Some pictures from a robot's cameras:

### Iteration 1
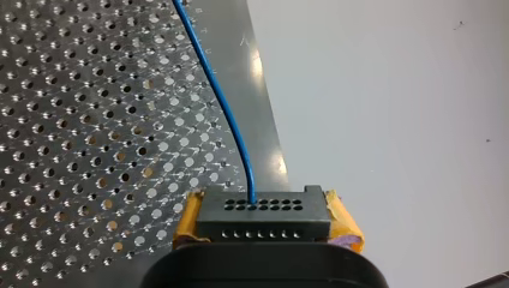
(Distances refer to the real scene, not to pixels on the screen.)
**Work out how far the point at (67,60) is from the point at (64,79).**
approximately 18 mm


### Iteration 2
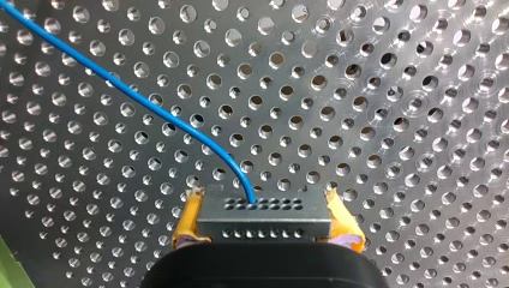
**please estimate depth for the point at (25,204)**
approximately 270 mm

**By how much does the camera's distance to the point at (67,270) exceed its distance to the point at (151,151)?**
approximately 49 mm

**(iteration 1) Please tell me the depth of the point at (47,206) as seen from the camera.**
approximately 322 mm


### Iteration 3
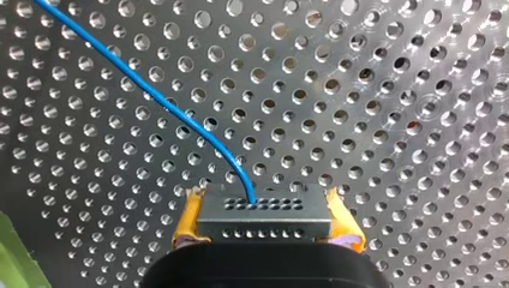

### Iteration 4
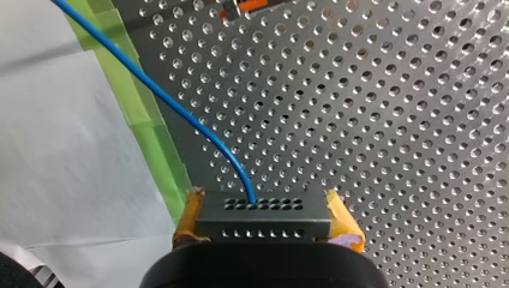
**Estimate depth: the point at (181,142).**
approximately 380 mm

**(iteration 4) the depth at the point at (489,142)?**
approximately 332 mm

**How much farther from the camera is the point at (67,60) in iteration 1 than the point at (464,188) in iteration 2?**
91 mm

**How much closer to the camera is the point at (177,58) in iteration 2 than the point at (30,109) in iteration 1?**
102 mm

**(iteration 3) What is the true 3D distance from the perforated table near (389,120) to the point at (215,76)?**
approximately 110 mm

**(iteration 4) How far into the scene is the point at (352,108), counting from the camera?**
approximately 333 mm

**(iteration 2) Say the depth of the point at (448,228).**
approximately 249 mm

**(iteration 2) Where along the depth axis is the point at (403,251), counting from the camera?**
approximately 259 mm

